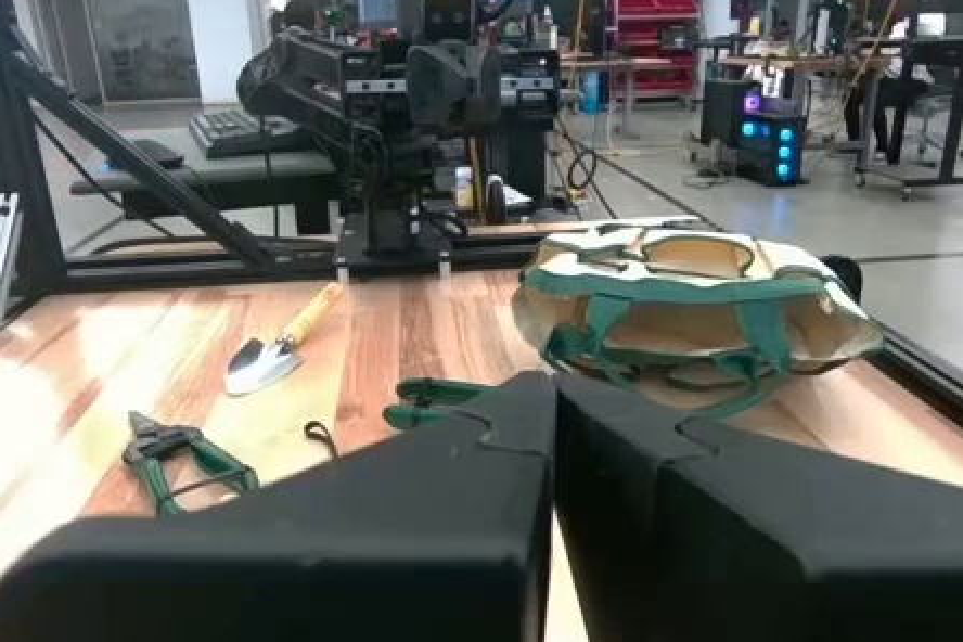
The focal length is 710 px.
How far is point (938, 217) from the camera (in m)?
3.87
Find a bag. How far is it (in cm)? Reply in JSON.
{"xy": [692, 313], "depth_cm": 46.8}
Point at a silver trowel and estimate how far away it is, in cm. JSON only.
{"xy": [263, 363], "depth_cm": 54.4}
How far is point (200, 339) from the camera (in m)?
0.61
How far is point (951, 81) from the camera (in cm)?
428.9
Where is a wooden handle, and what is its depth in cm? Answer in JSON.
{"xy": [298, 330], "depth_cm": 58.8}
